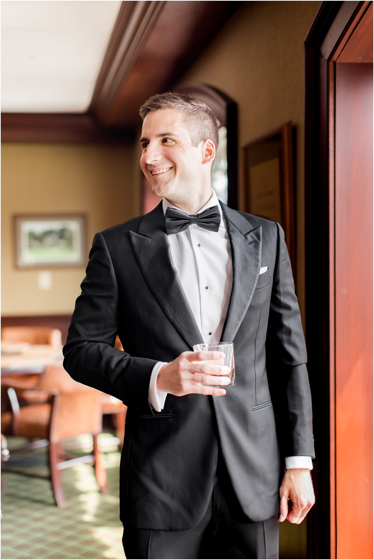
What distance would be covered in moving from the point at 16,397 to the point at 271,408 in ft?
14.3

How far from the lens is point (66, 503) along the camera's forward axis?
381cm

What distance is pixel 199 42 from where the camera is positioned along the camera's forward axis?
390 cm

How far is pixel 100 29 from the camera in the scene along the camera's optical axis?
4277mm

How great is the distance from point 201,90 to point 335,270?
2315 mm

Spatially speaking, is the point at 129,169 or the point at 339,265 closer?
the point at 339,265

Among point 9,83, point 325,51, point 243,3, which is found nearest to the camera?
point 325,51

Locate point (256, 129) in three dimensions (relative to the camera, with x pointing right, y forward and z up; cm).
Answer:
(41, 294, 90)

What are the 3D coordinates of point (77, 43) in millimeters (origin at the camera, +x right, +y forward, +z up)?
(-1018, 4570, 2205)

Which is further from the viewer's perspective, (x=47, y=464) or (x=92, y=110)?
(x=92, y=110)

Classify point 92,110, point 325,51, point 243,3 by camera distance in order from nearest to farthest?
point 325,51
point 243,3
point 92,110

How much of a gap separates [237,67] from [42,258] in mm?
4645

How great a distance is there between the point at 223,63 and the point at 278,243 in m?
2.49

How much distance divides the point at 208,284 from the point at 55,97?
216 inches

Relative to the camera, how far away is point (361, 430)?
2.03 m

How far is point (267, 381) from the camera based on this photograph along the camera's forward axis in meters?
1.48

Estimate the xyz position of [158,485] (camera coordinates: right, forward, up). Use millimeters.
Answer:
(-78, 1325, -554)

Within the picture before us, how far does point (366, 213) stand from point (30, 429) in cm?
313

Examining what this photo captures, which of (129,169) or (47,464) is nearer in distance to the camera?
(47,464)

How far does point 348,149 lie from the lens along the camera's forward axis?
2.00 m

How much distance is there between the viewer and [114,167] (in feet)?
23.8

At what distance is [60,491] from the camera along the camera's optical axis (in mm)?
3793

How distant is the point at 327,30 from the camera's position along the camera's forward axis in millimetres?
1944
